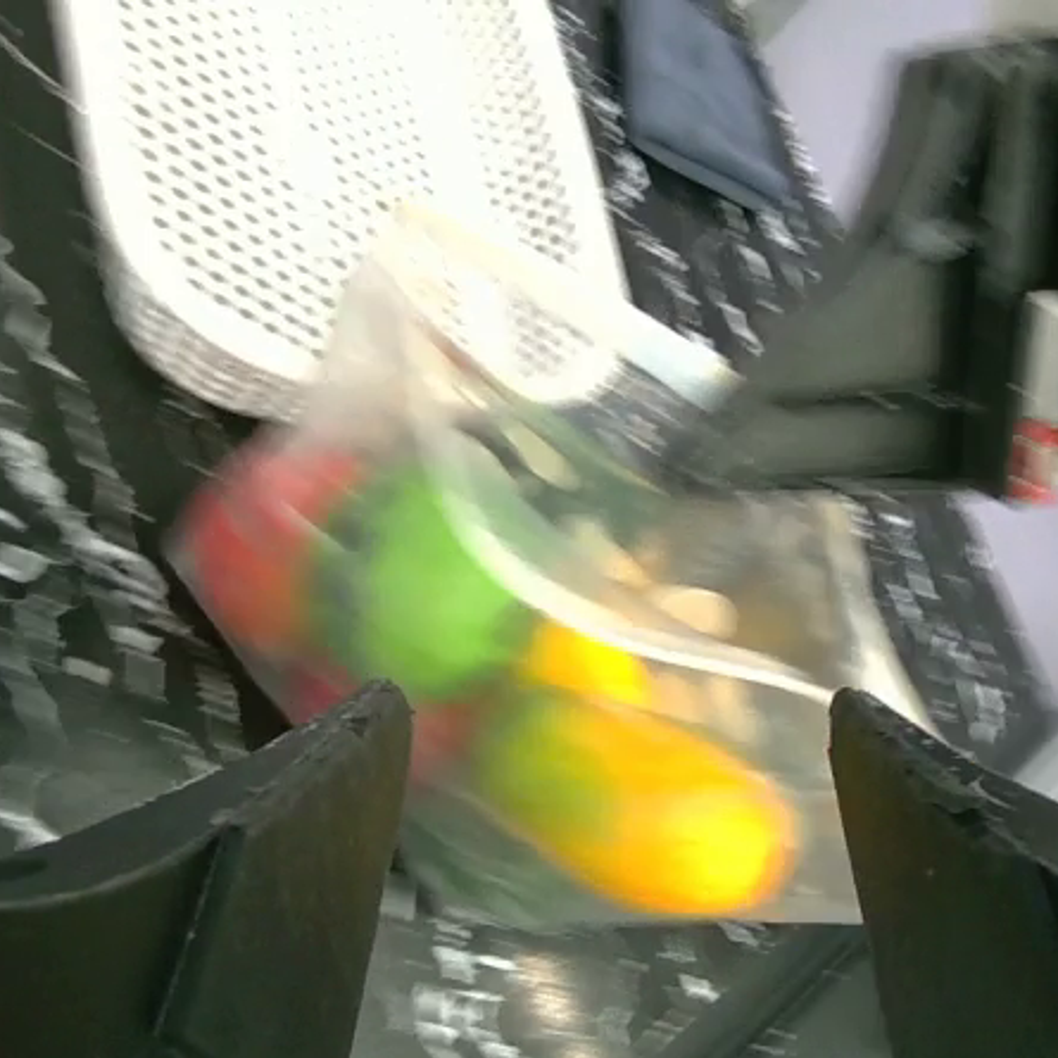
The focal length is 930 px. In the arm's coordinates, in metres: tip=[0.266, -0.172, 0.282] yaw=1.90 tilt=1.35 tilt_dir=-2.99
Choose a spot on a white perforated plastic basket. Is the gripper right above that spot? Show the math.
White perforated plastic basket: pixel (255, 131)
Where the gripper would land: (173, 863)
Offset right in the picture: about -0.037 m (measured in the arm's xy plane; from this camera angle, the point appears right of the landing spot)
Offset up in the picture: about 0.352 m
Picture right, in the arm's axes = (cos(yaw), sin(yaw)) = (cos(1.90), sin(1.90)) = (-0.323, 0.946)
Picture up, in the arm's axes = (-sin(yaw), cos(yaw)) = (-0.946, -0.323)
Move = offset right * picture right + offset up * picture up = -0.037 * (-0.323, 0.946) + 0.352 * (-0.946, -0.323) = (-0.321, -0.149) m
New position = tip + move = (0.266, -0.172) + (-0.321, -0.149) = (-0.055, -0.321) m
Length of the move = sqrt((-0.321)^2 + (-0.149)^2) = 0.354 m
Lined up (within 0.02 m)? 0.354 >= 0.02, so no
